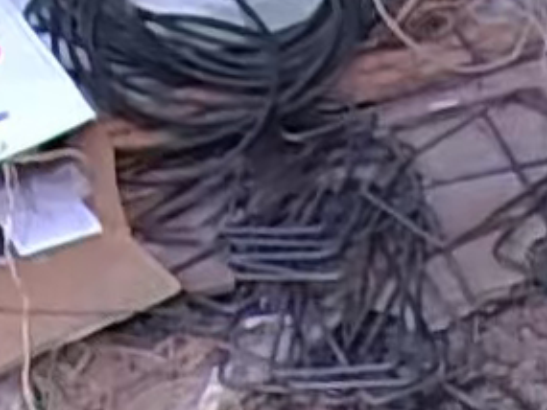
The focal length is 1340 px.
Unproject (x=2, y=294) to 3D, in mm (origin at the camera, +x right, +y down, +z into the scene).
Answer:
(-194, 64, 973)

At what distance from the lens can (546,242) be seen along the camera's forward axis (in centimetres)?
102.4

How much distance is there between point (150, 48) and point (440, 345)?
369 millimetres

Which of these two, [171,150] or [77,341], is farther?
[171,150]

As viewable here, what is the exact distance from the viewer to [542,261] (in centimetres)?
101.0

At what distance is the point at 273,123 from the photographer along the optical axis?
1.106m

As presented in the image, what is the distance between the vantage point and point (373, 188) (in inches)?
41.67

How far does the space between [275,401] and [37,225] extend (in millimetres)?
231

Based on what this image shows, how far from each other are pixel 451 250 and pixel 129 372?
0.861ft

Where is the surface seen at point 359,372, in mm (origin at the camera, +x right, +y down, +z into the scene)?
(58, 112, 906)

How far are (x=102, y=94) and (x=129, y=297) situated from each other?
23.7 centimetres

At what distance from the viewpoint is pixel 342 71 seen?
1.154 m

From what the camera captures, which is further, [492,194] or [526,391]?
[492,194]

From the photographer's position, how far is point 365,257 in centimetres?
100.8

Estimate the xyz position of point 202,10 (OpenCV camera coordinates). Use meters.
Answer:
(-0.061, -0.168, 1.155)

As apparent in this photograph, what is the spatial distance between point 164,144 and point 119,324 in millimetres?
205

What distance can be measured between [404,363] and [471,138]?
23.6cm

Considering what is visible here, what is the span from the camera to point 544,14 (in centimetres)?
119.1

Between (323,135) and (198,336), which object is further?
(323,135)

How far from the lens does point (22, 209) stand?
1.014 m

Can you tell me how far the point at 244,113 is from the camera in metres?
1.111
